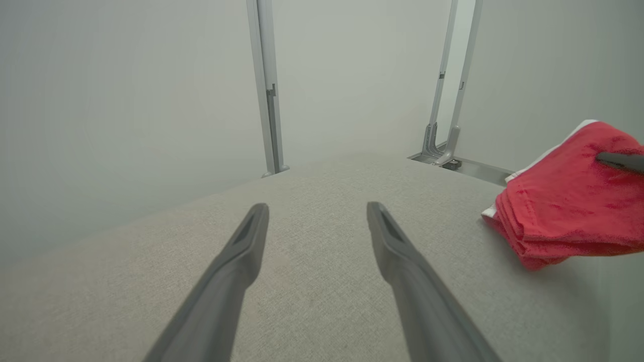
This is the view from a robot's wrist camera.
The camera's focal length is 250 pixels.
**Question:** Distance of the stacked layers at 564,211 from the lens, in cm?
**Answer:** Roughly 23.8 centimeters from the viewpoint.

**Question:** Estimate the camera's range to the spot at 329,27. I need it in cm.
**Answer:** 74.8 centimeters or so.

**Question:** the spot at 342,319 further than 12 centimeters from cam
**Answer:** Yes.

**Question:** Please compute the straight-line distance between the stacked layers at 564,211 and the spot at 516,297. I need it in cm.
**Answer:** It comes to 10.0 centimeters.

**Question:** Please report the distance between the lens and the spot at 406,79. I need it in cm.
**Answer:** Depth: 106.8 centimeters.

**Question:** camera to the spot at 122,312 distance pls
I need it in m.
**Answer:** Looks like 0.201 meters.

